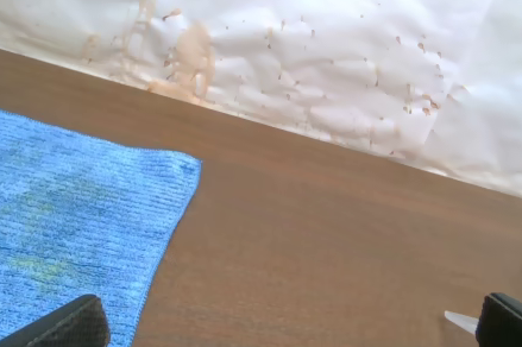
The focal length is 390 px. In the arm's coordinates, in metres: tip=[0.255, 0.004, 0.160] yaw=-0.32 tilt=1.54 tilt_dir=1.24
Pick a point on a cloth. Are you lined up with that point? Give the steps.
Cloth: pixel (18, 257)
Spot straight below the gripper: below the picture
Offset right in the picture: about -0.161 m
Offset up in the picture: about 0.137 m
Picture right, in the arm's axes = (cos(yaw), sin(yaw)) = (cos(-0.32), sin(-0.32)) = (0.949, -0.315)
Picture up, in the arm's axes = (-sin(yaw), cos(yaw)) = (0.315, 0.949)
Move = offset right * picture right + offset up * picture up = -0.161 * (0.949, -0.315) + 0.137 * (0.315, 0.949) = (-0.110, 0.181) m
Goal = tip + move = (0.255, 0.004) + (-0.110, 0.181) = (0.145, 0.185) m
Length of the move = sqrt((-0.110)^2 + 0.181^2) = 0.212 m
Lined up (within 0.02 m)? 0.212 >= 0.02, so no
